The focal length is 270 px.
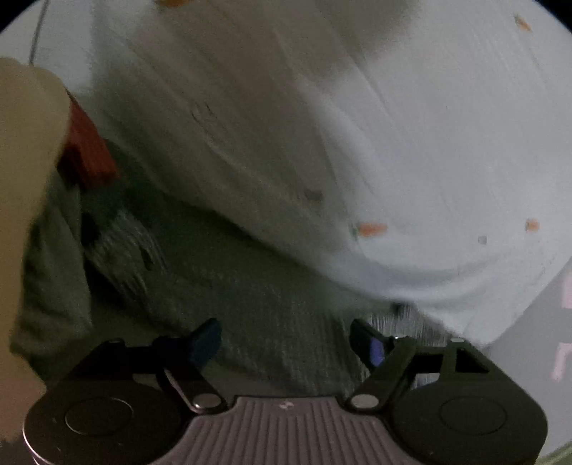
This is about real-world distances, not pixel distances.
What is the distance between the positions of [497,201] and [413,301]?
12.79 inches

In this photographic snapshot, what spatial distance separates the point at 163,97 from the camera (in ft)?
1.02

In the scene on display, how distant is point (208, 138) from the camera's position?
0.35m

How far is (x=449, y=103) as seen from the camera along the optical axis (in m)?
0.32

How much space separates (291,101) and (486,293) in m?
0.77

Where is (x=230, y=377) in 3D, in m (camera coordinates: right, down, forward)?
(-0.063, 0.138, 0.277)

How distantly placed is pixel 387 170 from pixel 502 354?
42.66 inches

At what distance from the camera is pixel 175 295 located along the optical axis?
30.6cm

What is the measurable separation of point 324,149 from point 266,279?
0.22 meters

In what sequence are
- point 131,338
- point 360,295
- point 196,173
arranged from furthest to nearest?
point 360,295 → point 196,173 → point 131,338

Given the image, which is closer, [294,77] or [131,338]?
[131,338]

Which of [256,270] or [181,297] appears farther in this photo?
[256,270]

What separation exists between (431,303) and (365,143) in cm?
49.8

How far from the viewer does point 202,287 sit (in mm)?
341

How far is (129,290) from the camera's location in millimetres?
265

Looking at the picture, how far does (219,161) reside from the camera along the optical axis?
1.247 ft

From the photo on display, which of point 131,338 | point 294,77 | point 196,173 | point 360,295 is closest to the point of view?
point 131,338

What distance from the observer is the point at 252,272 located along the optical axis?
418mm

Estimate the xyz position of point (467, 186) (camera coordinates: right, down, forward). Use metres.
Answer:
(0.339, -0.131, 0.406)

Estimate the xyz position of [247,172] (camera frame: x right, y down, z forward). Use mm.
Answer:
(-59, -127, 391)

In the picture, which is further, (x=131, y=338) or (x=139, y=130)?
(x=139, y=130)

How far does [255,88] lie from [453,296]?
68.5 centimetres

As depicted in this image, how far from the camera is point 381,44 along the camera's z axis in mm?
267
